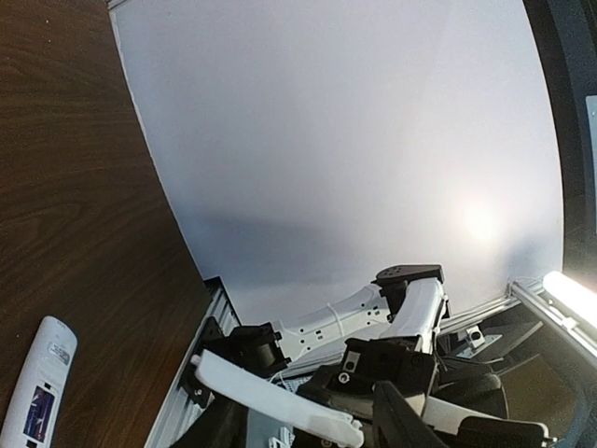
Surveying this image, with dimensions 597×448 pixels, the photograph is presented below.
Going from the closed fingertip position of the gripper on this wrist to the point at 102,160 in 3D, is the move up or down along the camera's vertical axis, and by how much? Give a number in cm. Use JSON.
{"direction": "up", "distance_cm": 16.3}

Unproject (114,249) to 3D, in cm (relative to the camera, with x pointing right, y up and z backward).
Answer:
(-26.5, -2.2, -37.7)

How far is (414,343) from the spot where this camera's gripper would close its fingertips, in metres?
0.237

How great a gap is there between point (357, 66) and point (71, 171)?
21.60 inches

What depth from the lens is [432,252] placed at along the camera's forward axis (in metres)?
0.705

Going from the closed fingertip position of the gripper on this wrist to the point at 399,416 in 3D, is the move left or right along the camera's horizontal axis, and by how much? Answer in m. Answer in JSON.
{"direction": "right", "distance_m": 0.023}

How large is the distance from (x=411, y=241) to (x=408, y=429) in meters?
0.669

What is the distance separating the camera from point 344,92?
0.595 meters

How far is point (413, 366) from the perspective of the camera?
0.162 meters

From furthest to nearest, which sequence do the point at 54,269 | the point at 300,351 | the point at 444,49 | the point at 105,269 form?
the point at 444,49
the point at 300,351
the point at 105,269
the point at 54,269

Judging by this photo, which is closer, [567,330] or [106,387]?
[106,387]

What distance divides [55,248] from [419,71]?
70.4cm

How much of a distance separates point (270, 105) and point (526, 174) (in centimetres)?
64.3

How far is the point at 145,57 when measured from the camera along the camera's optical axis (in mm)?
549

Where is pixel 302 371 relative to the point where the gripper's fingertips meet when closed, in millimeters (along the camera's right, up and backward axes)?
(-11, -312, -683)

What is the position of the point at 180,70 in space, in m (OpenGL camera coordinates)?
(-0.265, 0.343, -0.565)

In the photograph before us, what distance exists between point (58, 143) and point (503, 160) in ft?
2.824

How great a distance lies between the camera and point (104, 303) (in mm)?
325

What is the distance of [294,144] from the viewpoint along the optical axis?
24.57 inches

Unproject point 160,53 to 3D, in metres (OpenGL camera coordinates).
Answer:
(-0.312, 0.386, -0.550)

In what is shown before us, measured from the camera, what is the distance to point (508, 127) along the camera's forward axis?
2.026 feet

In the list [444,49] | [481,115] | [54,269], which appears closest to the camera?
[54,269]

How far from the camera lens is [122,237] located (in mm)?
404

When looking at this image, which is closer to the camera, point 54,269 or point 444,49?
point 54,269

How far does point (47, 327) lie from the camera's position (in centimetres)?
21.5

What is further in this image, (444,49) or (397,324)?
(444,49)

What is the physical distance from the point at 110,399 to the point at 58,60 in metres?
0.460
